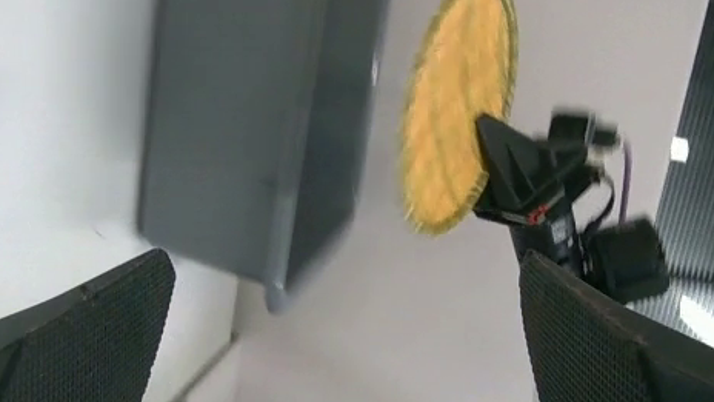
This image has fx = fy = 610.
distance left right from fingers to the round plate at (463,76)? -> right: 7.5 cm
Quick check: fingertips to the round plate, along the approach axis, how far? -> roughly 26.3 cm
